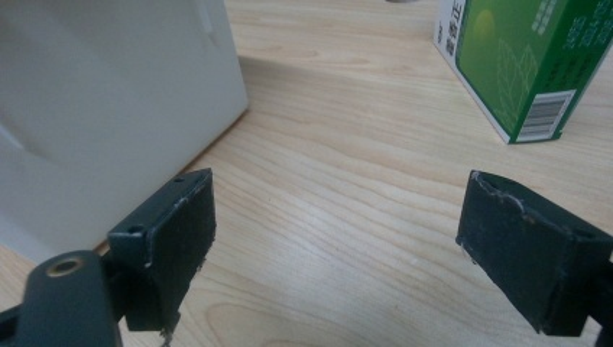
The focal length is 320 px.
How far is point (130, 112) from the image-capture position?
151mm

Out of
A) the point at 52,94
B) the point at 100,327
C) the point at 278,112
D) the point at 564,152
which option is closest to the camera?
the point at 100,327

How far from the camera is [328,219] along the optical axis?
0.529 feet

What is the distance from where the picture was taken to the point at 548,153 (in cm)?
17.4

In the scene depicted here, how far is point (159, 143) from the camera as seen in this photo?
172 mm

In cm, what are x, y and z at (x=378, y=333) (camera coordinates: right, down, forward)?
(2.8, 6.2, 12.1)

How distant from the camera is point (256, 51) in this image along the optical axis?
1.019 feet

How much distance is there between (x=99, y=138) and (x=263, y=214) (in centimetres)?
8.5

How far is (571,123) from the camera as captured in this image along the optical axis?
18.9 cm

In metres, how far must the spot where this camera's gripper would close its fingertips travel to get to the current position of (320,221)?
0.05

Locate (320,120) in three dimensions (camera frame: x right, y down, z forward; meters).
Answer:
(0.010, -0.037, 0.220)

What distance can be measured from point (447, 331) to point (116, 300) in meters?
0.11

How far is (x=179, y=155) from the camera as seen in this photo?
0.19m

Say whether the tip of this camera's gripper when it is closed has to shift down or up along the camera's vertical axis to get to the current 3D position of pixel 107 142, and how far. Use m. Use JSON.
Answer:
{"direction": "up", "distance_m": 0.021}

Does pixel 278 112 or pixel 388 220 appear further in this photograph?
pixel 278 112

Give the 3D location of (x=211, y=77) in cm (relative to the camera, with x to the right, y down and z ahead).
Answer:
(-5.6, -5.7, 18.8)

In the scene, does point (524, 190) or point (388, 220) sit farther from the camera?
point (388, 220)

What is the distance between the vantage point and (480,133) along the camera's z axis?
19.1 centimetres

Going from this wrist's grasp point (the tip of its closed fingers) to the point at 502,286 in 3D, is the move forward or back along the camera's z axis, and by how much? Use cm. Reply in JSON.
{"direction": "back", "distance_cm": 3.4}

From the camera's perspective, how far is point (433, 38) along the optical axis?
288 mm

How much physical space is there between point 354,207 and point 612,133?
15.6 cm

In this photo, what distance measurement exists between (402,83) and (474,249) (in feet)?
0.59

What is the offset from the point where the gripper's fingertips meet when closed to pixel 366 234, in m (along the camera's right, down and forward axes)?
(0.020, 0.023, 0.040)

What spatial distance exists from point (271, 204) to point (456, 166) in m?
0.10

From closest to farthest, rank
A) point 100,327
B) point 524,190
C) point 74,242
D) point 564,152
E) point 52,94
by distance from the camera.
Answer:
point 100,327 → point 524,190 → point 52,94 → point 74,242 → point 564,152

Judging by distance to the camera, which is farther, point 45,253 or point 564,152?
point 564,152

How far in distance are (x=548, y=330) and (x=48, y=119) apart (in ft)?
0.56
